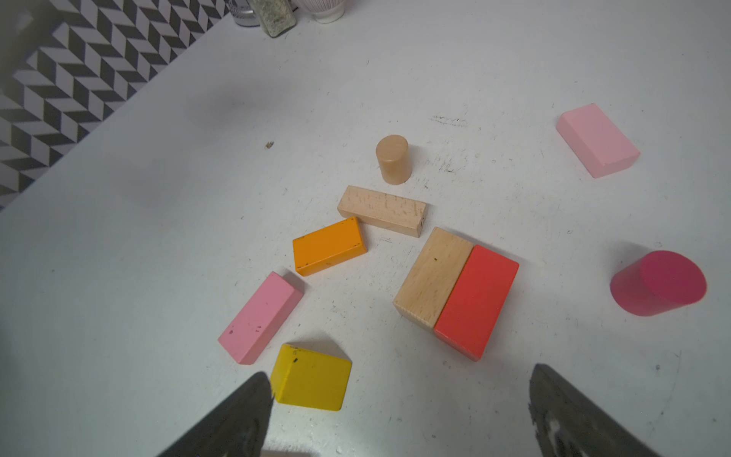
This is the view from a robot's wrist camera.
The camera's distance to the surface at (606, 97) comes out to 242 mm.
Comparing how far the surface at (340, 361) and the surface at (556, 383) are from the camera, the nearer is the surface at (556, 383).
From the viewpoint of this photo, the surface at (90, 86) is 425 mm away.
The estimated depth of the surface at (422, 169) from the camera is 241 mm.
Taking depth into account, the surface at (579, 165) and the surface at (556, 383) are 201 mm apart.
